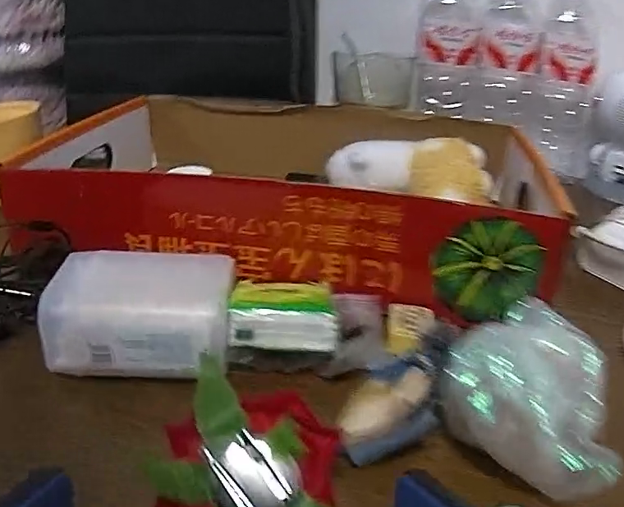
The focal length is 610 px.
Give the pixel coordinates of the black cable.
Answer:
(6, 282)

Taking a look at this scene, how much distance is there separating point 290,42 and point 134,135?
167 mm

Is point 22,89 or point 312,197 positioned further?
point 22,89

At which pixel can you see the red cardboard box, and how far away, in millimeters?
(284, 241), 320 millimeters

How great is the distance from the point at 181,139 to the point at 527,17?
1.184 feet

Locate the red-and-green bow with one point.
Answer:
(244, 495)

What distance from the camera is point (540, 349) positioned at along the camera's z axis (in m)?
0.205

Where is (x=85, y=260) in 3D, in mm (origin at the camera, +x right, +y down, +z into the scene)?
(-109, 2, 282)

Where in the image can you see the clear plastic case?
(133, 311)

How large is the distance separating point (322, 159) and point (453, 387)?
1.121ft

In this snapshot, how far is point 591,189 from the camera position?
59.4cm

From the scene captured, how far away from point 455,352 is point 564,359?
4.3 centimetres

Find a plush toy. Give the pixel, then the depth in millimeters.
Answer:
[409,163], 457 millimeters

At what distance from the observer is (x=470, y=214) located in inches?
11.55

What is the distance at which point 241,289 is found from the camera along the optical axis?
0.276 metres

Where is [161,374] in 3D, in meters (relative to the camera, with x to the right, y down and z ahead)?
(-0.065, 0.052, 0.257)

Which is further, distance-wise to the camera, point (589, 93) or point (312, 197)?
point (589, 93)

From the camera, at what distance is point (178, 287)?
0.873ft

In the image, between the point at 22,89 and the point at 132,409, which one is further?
the point at 22,89

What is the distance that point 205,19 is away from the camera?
55.5 centimetres

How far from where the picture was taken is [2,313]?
29.6cm

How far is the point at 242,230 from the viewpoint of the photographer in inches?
12.64
